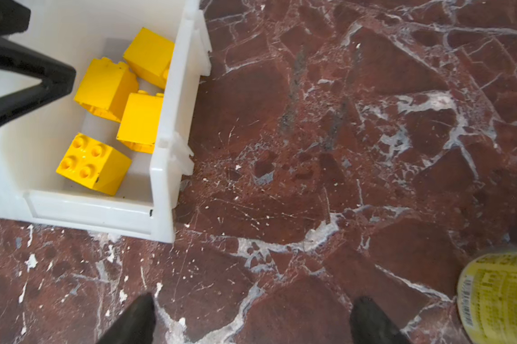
Query: Compute the real length of the yellow brick near (93, 165). Use inches. Just the number.
Result: 1.8
